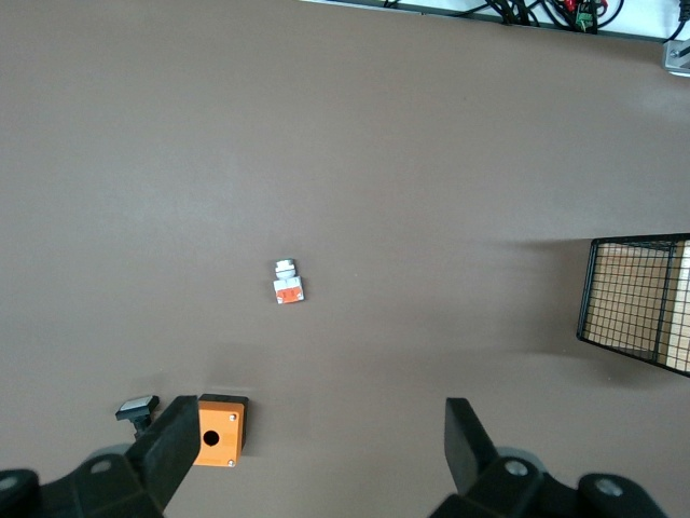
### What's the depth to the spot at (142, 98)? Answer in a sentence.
Seen from the camera, the spot at (142, 98) lies at a depth of 611 millimetres.

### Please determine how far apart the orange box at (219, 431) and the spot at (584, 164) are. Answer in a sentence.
From the orange box at (219, 431) to the spot at (584, 164) it is 664 millimetres.

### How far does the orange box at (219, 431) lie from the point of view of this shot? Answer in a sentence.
The camera depth at the orange box at (219, 431) is 567 millimetres.

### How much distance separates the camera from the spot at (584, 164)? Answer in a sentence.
The picture puts the spot at (584, 164) at a depth of 637 millimetres.

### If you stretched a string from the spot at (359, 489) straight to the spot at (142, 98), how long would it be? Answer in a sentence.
Measured point to point, the spot at (359, 489) and the spot at (142, 98) are 671 millimetres apart.

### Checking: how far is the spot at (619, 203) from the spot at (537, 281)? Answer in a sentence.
As the crow flies, the spot at (619, 203) to the spot at (537, 281) is 176 millimetres.

